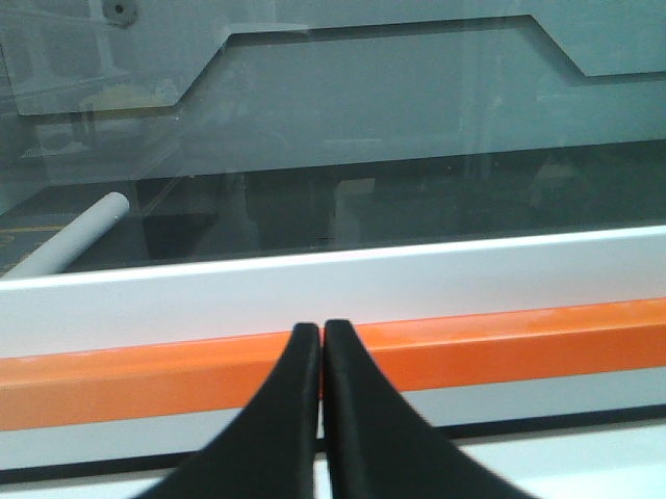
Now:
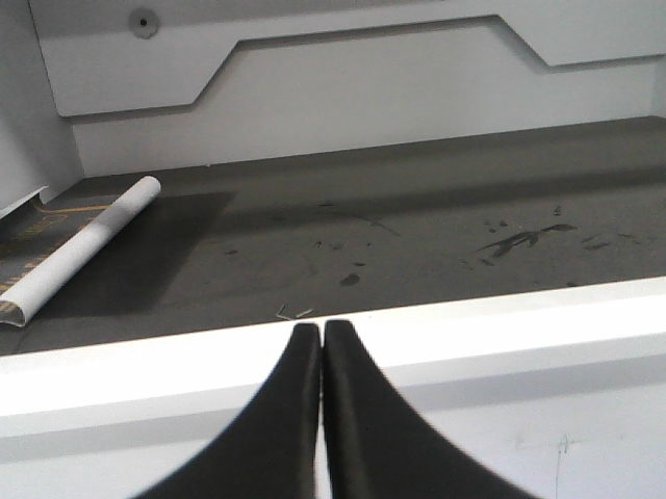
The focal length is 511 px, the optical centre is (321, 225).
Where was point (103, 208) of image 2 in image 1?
[57, 230]
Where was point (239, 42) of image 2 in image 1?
[232, 35]
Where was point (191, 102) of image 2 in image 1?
[174, 103]
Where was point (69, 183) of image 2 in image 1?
[27, 193]
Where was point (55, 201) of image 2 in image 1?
[6, 216]
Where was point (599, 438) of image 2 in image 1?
out of view
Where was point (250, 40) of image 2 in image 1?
[245, 33]
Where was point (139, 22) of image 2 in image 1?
[115, 8]
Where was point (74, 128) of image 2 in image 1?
[38, 128]
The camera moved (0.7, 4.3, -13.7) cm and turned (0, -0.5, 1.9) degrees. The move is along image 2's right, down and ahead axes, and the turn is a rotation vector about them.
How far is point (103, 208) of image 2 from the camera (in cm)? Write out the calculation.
Same point in image 1: (57, 230)
Lens distortion: small
Corrected for the turn = (57, 230) rotated by (0, 0.5, -1.9) degrees = (63, 239)
Disparity in x = 63 - 103 = -40 px
Pixels from centre = 63 - 321 = -258 px
Depth = (focal length * move right - pixels from centre * move ahead) / disparity = (511 * 0.7 - (-258) * (-13.7)) / (-40) = (357.7 - 3534.6) / (-40) = -3176.9 / (-40) = 79.4 cm
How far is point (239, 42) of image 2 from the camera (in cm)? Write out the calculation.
Same point in image 1: (232, 35)
Lens distortion: small
Corrected for the turn = (232, 35) rotated by (0, 0.5, -1.9) degrees = (230, 38)
Disparity in x = 230 - 239 = -9 px, too small to triangulate
Estimated depth ~ 99.3 cm
